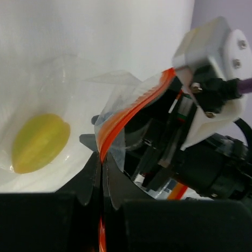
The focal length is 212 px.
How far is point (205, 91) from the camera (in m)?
0.12
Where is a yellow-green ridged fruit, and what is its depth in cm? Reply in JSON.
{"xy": [40, 142], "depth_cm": 31.8}
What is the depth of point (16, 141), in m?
0.30
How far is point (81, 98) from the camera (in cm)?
37.0
